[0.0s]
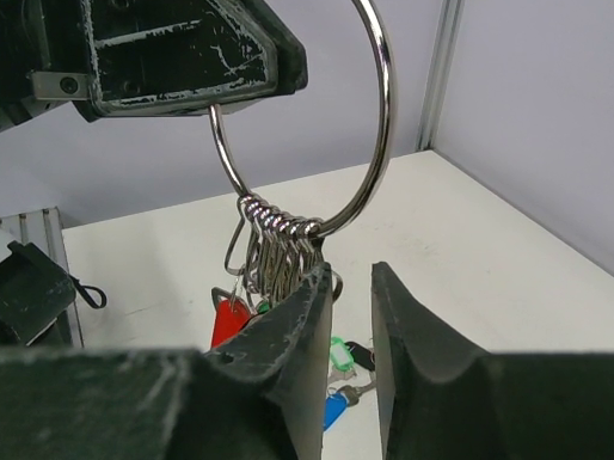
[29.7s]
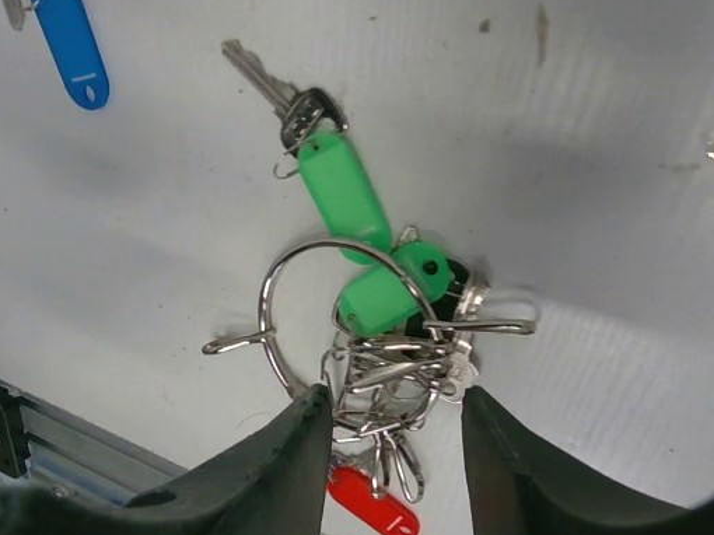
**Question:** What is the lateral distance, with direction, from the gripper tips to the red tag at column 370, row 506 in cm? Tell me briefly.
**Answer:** 1.3 centimeters to the left, approximately.

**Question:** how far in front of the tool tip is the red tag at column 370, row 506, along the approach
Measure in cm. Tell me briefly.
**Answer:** 1.7 centimeters ahead.

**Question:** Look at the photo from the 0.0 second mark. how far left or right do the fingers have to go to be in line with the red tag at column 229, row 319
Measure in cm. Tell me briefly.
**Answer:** About 4.9 centimeters to the left.

